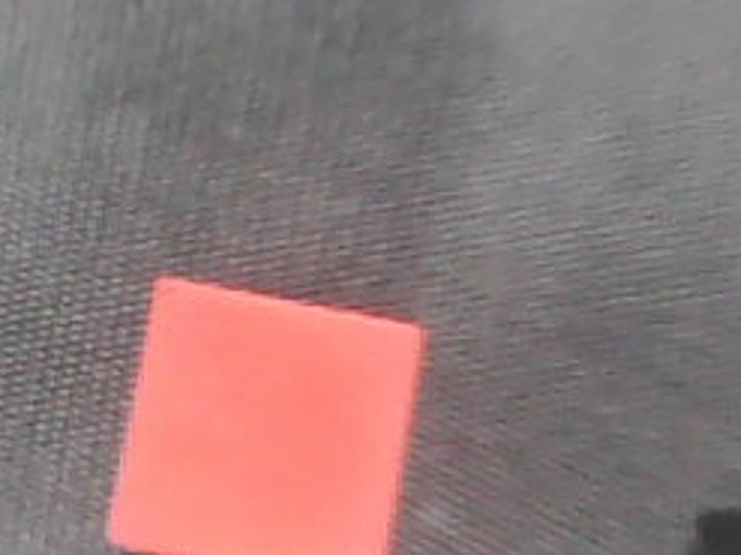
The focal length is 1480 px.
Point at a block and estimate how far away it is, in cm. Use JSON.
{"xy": [271, 436], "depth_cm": 18.2}
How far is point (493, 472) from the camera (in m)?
0.216
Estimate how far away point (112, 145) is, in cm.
22.6
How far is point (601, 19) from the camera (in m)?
0.223
